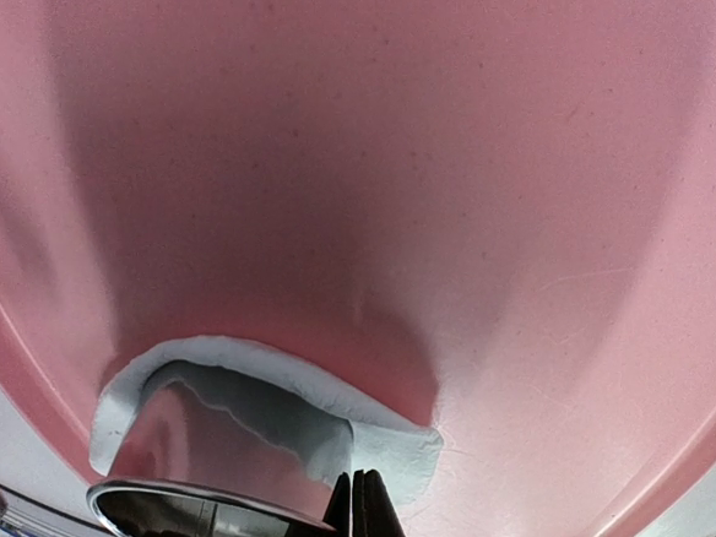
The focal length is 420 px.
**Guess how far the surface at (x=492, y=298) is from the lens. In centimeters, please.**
6.5

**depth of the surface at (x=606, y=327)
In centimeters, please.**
6.8

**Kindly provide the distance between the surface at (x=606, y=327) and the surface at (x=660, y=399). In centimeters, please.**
3.6

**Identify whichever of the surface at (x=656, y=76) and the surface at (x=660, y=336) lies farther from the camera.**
surface at (x=660, y=336)

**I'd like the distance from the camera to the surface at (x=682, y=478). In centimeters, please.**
10.5

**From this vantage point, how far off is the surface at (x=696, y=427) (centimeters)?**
8.8

